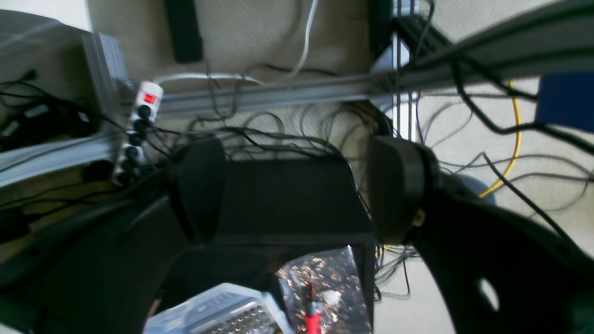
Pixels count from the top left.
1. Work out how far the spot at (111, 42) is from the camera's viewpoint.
about 70.5cm
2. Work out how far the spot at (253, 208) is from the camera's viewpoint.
about 39.0cm
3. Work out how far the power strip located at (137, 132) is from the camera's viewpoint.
about 69.4cm
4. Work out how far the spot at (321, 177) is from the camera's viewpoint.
about 53.3cm
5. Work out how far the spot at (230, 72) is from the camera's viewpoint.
about 73.5cm
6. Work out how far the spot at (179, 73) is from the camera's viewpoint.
about 72.5cm
